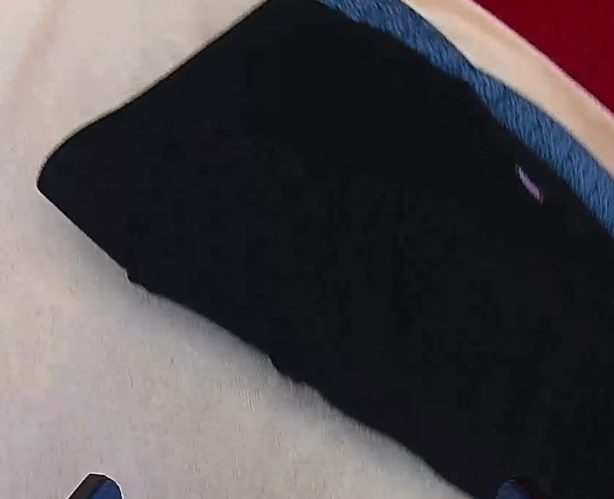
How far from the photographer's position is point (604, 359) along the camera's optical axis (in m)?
0.183

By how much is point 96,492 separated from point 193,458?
0.078 meters

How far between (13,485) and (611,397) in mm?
280

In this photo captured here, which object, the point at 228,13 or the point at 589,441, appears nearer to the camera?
the point at 589,441

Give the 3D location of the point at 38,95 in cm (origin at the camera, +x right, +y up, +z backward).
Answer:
(-13.8, 8.9, -20.1)

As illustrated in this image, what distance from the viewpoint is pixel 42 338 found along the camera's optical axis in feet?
0.547

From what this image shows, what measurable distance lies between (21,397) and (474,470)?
7.85 inches

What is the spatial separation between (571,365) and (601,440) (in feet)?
0.137

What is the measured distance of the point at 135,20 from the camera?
22.1 centimetres

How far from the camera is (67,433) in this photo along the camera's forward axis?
0.514ft

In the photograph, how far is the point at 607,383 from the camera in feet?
0.585

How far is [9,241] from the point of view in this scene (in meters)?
0.177

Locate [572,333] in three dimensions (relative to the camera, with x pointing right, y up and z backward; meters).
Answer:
(0.125, -0.034, -0.186)

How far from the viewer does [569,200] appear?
0.211 m

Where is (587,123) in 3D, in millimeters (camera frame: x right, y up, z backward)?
(169, 86, -235)

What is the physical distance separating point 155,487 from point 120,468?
0.017 meters

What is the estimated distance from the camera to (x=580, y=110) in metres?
0.236

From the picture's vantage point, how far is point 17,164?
188 mm

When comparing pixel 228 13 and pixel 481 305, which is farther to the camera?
pixel 228 13

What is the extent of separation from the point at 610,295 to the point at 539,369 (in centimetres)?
6.6

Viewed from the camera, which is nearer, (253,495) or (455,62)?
(253,495)
